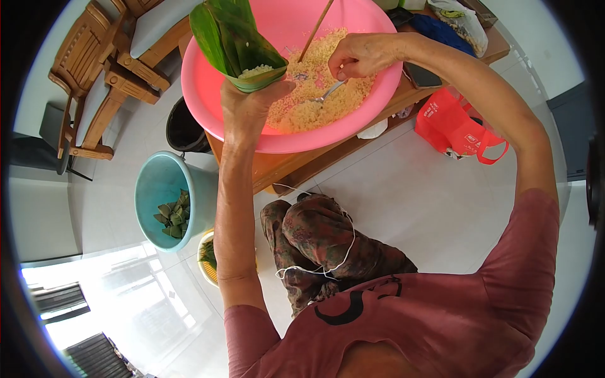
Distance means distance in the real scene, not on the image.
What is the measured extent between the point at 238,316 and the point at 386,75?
14.84 inches

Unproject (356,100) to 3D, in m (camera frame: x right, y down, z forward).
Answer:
(0.077, -0.124, 0.269)

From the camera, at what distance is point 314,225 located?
0.366 m

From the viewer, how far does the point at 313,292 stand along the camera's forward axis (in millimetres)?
422

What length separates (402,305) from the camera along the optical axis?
0.579 feet

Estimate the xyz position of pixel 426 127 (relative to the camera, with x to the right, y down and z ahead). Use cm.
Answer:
(49.4, -22.4, 65.9)

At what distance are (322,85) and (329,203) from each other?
25.9 centimetres

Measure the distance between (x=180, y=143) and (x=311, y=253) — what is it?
1.900 feet

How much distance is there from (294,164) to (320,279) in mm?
278

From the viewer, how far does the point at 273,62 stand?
20.0cm

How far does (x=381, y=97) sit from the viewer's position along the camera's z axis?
22.9 centimetres

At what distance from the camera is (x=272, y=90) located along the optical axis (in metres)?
0.191

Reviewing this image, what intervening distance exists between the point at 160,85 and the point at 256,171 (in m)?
1.171

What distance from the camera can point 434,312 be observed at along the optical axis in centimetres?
13.4

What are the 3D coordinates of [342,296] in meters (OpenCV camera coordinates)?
(0.061, 0.188, 0.278)

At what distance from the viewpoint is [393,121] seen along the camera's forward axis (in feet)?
2.203

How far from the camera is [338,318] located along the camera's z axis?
9.39 inches
